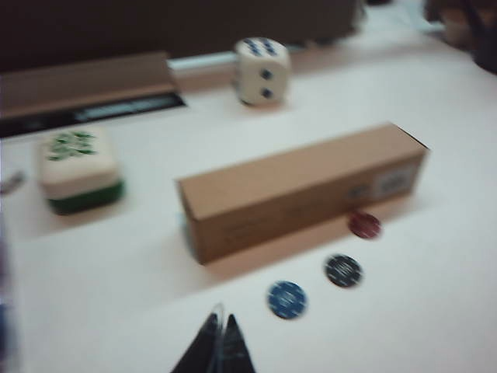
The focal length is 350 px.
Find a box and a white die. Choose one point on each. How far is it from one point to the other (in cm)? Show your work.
Box: pixel (244, 205), depth ≈ 34.3 cm
White die: pixel (262, 71), depth ≈ 56.0 cm
Offset in the image plane ≈ 20.3 cm
Depth offset = 56.0 − 34.3 = 21.7 cm
Distance = √(offset in the image plane² + depth offset²) = √(20.3² + 21.7²) = 29.7 cm
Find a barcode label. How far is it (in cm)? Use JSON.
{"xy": [394, 182], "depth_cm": 42.6}
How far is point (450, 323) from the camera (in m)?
0.332
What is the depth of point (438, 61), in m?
0.742
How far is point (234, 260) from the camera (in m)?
0.377
